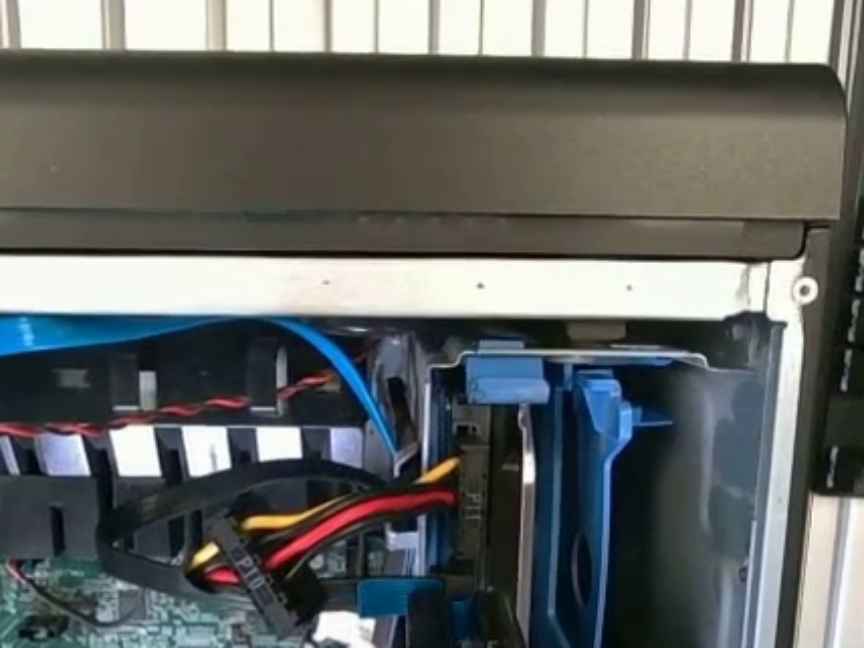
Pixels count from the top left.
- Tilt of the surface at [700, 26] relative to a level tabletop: 0 degrees
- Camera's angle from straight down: 5 degrees
